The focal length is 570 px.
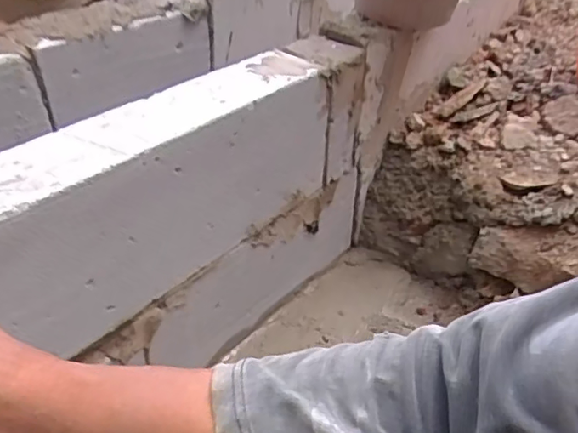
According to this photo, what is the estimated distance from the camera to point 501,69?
1.029 m

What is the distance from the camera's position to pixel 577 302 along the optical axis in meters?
0.262

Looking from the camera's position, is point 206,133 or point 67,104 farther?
point 67,104

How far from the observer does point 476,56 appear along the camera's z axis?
1.052 m

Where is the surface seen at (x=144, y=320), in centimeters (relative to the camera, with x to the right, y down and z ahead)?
(-17.0, 12.5, 68.7)

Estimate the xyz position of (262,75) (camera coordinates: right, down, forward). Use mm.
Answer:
(-31, -177, 741)

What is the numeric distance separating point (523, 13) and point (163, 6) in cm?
71.2

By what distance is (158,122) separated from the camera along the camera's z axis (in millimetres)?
633

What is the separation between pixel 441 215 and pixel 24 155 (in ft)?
2.073

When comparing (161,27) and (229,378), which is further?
(161,27)

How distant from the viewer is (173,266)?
0.691 m

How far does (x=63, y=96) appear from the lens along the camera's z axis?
831 mm

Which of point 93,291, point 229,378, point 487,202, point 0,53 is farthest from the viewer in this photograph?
point 487,202

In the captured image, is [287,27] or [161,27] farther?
[287,27]

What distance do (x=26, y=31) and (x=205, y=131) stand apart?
13.47 inches

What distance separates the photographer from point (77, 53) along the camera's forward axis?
82.6 cm

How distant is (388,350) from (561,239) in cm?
66.6

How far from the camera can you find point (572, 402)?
8.65 inches

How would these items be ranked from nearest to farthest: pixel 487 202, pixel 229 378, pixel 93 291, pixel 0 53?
pixel 229 378, pixel 93 291, pixel 0 53, pixel 487 202

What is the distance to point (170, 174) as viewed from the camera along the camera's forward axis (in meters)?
0.627

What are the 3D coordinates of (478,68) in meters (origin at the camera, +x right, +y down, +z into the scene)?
(0.351, -0.270, 1.033)

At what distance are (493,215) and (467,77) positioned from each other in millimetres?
278

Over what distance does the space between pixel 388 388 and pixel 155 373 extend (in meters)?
0.126
